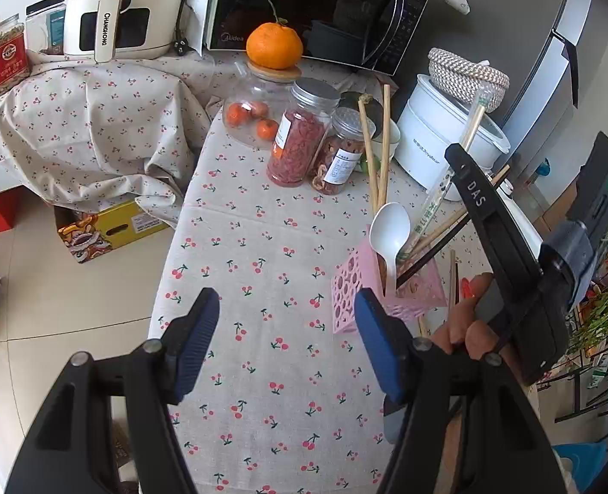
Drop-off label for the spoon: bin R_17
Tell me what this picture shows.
A gripper is over a table with a cherry-patterned cloth, where a pink basket holds a white spoon and chopsticks near glass jars, an orange fruit and kitchen appliances.
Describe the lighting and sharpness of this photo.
The scene is evenly lit and mostly clear, with slightly soft detail.
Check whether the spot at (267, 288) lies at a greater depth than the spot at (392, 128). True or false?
false
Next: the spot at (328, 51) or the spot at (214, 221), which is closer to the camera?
spot at (214, 221)
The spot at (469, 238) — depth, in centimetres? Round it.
45
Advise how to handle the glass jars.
Grip gently and keep them upright.
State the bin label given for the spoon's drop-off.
Bin R_17
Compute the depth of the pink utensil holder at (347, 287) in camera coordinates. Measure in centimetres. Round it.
26
